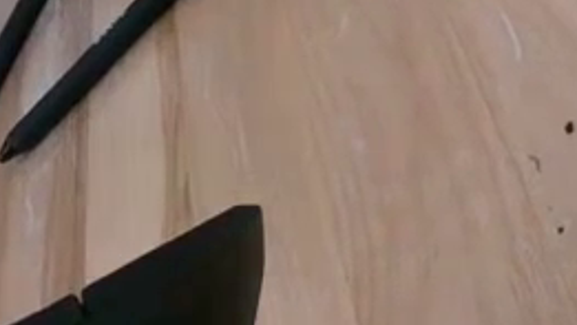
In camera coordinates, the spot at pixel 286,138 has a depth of 0.199 meters.
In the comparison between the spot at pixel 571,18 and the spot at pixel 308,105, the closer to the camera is the spot at pixel 571,18.
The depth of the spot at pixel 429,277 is 0.151 meters.
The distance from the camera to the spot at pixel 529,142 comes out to 0.146 meters.
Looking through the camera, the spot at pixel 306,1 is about 0.217 meters away.
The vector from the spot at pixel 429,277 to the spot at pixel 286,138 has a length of 0.065 meters.
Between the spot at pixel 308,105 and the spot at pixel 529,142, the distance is 0.070 meters.
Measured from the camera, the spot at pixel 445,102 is 0.166 meters away.
